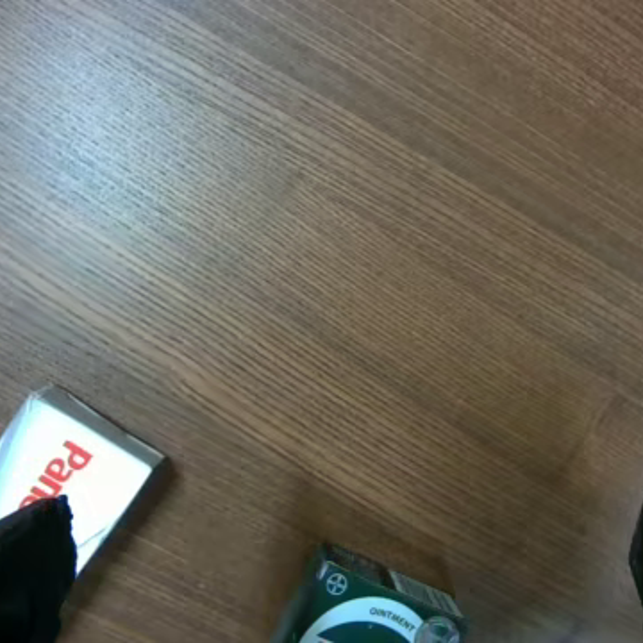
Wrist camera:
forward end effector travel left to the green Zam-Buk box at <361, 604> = 74 mm
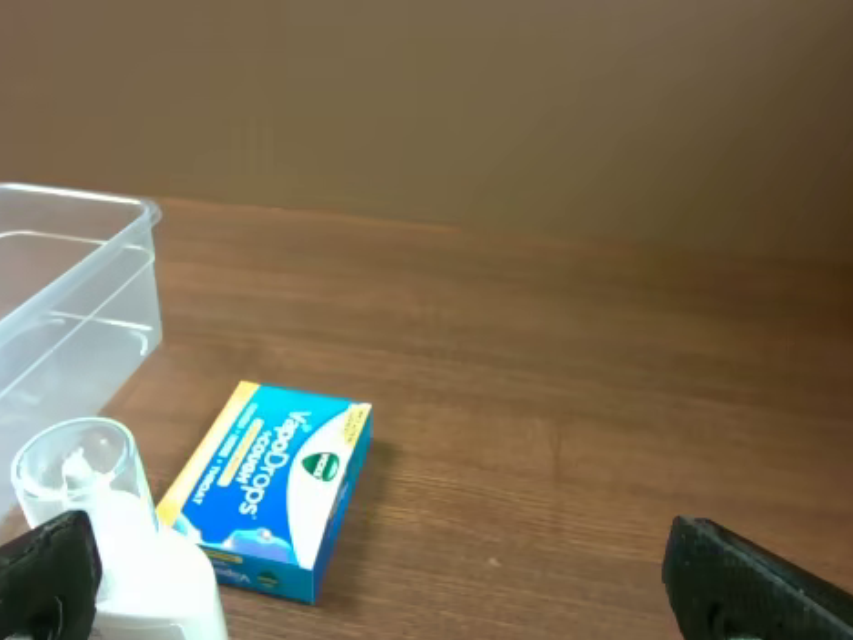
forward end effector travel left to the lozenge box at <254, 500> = 147 mm
